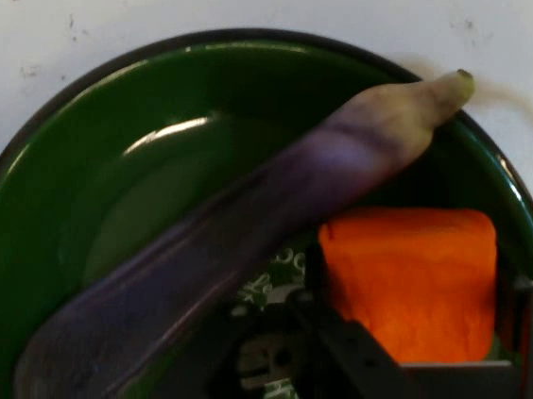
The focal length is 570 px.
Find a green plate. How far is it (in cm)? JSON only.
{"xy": [89, 183], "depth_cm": 22.9}
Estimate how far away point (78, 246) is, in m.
0.234
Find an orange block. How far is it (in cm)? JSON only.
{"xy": [412, 276], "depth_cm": 16.0}
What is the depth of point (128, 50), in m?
0.237
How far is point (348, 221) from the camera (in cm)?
17.8
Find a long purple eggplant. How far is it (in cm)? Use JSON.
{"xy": [279, 201], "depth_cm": 18.4}
